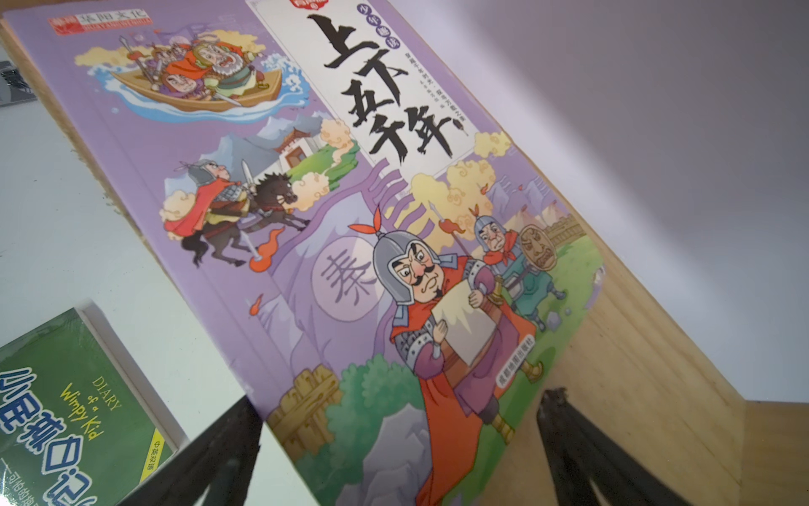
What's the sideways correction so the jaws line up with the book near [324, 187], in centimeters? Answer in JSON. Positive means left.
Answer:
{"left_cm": 3}
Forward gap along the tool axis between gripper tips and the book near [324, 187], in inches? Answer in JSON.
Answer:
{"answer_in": 2}
